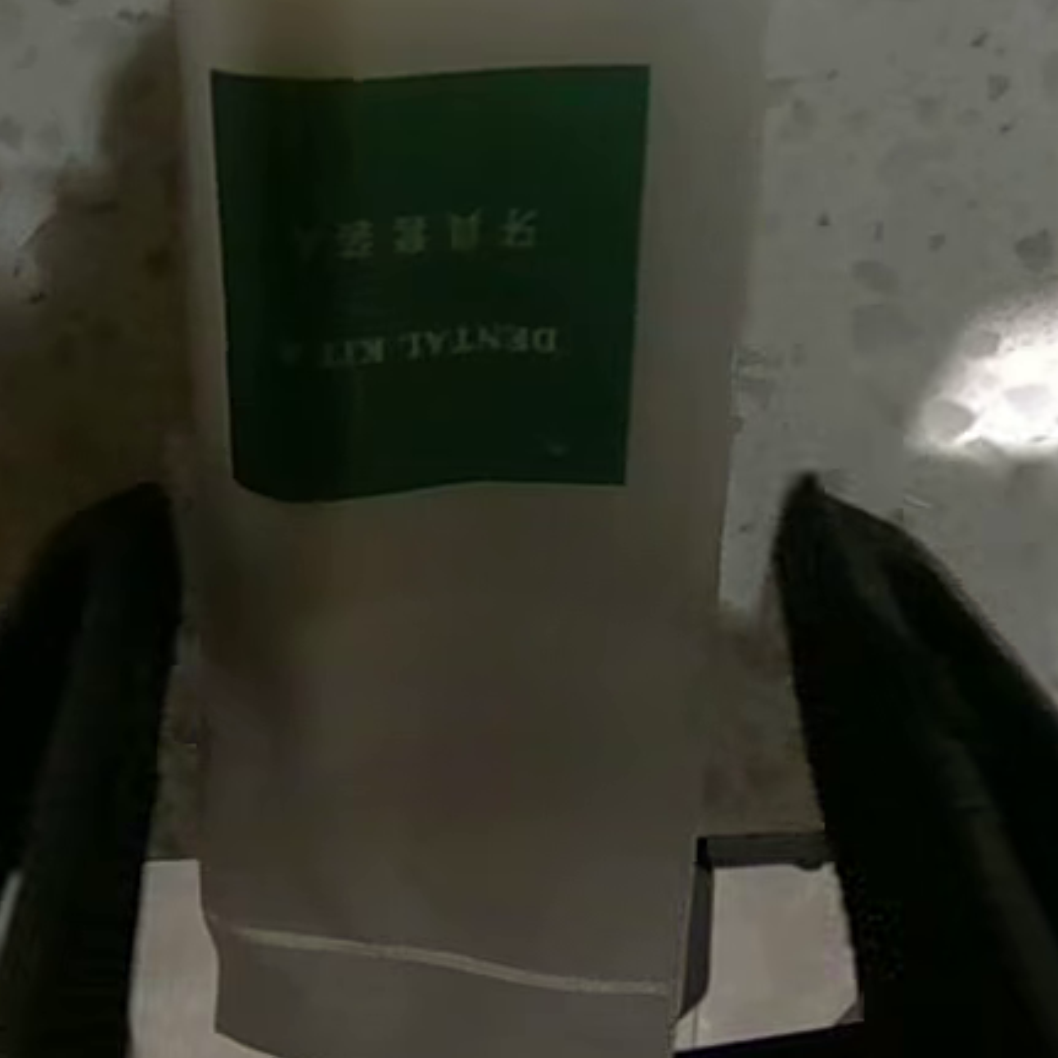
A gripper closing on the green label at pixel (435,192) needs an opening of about 2.9cm.
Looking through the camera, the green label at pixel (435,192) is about 10.7cm away.
